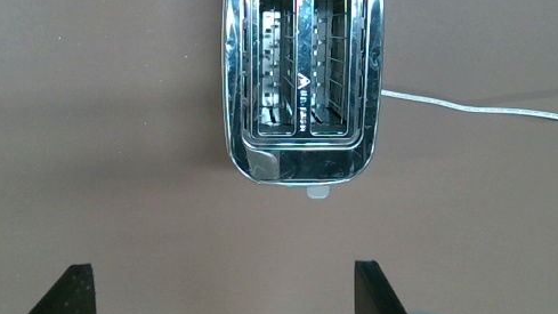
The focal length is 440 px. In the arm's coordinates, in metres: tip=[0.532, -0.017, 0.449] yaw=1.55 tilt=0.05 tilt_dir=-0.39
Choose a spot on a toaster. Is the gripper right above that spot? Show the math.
Toaster: pixel (302, 87)
Going straight down, the gripper lands at: (244, 124)
Error right in the image ≈ 0.056 m
Error up in the image ≈ 0.036 m
Image right, in the arm's axes = (cos(yaw), sin(yaw)) = (cos(1.55), sin(1.55)) = (0.021, 1.000)
Image up, in the arm's axes = (-sin(yaw), cos(yaw)) = (-1.000, 0.021)
Move = error right × image right + error up × image up = 0.056 × (0.021, 1.000) + 0.036 × (-1.000, 0.021) = (-0.035, 0.057) m
New position = tip + move = (0.532, -0.017) + (-0.035, 0.057) = (0.497, 0.040) m
Distance to move = √((-0.035)² + 0.057²) = 0.067 m
Lined up (within 0.02 m)? 0.067 ≥ 0.02, so no
